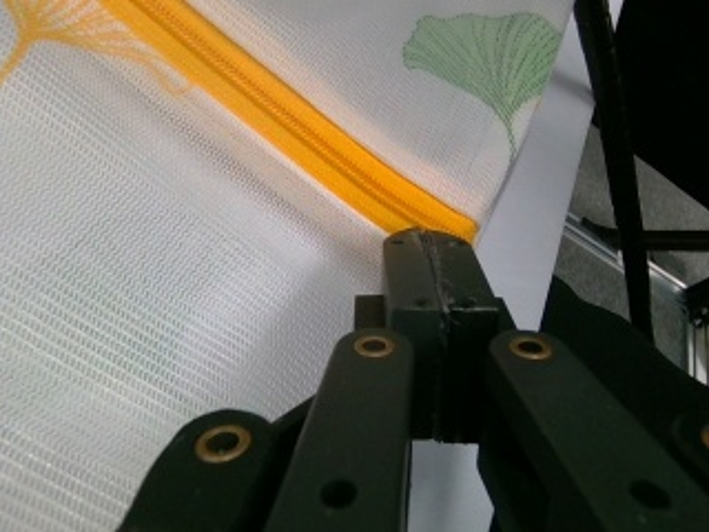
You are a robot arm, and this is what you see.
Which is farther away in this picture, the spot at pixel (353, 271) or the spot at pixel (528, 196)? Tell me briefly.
the spot at pixel (528, 196)
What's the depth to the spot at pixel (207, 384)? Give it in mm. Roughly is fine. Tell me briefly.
The depth is 88 mm.
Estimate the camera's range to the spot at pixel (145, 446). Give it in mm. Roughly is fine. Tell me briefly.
Its depth is about 81 mm.
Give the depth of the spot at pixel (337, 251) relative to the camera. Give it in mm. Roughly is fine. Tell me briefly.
Close to 110 mm.
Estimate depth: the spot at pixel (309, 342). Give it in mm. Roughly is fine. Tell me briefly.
Approximately 98 mm.
